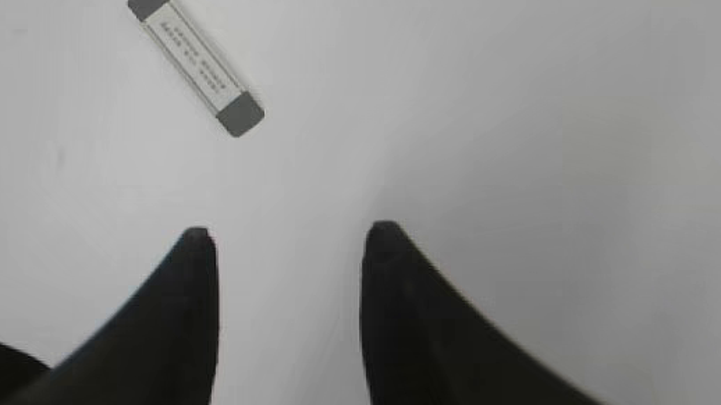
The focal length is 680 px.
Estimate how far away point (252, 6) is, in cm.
25.5
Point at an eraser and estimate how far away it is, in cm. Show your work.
Position in the image: (196, 56)
Opposite edges: (180, 71), (213, 44)
Apparent size = sqrt((213 - 180)**2 + (71 - 44)**2) = 43 px
True size ~ 1.5 cm
Distance from the camera = focal length * true size / apparent size = 680 * 1.5 / 43 = 23.7 cm
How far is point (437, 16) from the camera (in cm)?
25.4
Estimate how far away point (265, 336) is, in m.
0.244
